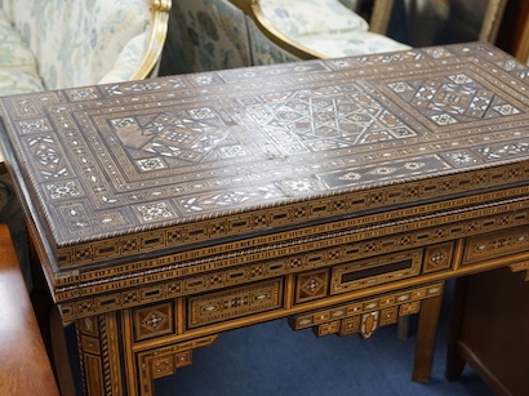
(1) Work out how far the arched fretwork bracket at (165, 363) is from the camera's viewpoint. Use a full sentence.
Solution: The distance from the camera to the arched fretwork bracket at (165, 363) is 1.95 m.
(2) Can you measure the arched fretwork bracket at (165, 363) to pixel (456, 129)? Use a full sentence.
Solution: The segment joining the arched fretwork bracket at (165, 363) and pixel (456, 129) has a length of 0.57 m.
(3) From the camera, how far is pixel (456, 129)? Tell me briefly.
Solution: Pixel (456, 129) sits 2.08 m from the camera.
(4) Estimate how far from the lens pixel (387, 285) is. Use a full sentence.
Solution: As far as I can tell, pixel (387, 285) is 2.03 m from the camera.
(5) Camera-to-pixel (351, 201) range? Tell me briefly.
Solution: Pixel (351, 201) is at a depth of 1.91 m.
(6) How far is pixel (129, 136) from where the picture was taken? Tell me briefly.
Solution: Pixel (129, 136) sits 2.01 m from the camera.
